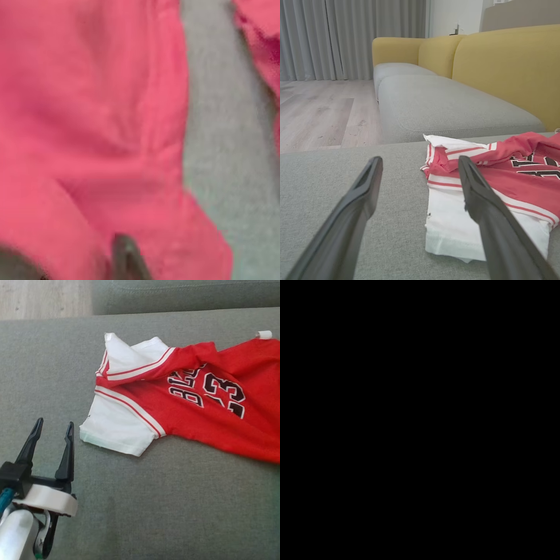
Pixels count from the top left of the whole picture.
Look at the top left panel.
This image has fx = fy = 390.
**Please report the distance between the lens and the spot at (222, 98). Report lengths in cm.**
18.1 centimeters

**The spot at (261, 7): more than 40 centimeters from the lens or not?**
no

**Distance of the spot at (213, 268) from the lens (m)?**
0.121 meters

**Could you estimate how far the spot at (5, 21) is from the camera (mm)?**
147 millimeters

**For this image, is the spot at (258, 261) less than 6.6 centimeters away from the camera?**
no

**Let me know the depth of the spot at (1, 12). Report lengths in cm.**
14.8 centimeters

